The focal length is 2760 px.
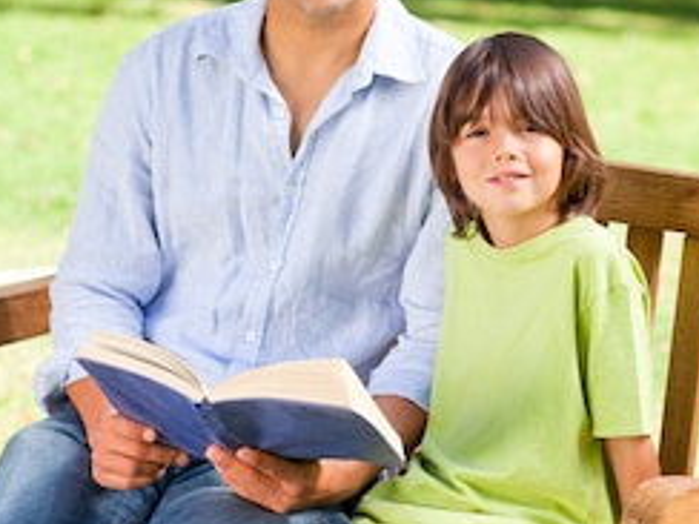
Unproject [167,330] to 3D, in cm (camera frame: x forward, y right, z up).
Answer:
(433, -28, -11)

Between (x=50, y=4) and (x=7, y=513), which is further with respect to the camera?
(x=50, y=4)

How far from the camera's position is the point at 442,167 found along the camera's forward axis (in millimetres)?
4018

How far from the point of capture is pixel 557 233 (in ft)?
13.0

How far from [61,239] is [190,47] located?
4.91 meters

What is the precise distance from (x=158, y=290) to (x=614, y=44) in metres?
9.55

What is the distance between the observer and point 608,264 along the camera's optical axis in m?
3.92

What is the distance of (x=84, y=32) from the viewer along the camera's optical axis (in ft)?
42.4

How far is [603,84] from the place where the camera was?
1249 centimetres

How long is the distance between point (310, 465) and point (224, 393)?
317 mm

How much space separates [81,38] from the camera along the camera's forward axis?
12741 mm

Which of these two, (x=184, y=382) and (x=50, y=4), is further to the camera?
(x=50, y=4)

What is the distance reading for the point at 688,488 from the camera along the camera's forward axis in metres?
3.36

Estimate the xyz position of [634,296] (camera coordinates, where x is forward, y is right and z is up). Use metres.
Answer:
(3.90, 0.40, -0.05)

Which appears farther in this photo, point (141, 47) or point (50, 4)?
point (50, 4)

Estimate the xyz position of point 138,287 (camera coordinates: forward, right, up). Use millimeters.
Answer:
(4346, -332, -41)

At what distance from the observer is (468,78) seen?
3.93 m

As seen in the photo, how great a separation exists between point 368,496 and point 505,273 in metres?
0.38

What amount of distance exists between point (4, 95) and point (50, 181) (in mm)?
1564

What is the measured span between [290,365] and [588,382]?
513mm

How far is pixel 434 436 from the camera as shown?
13.2 feet
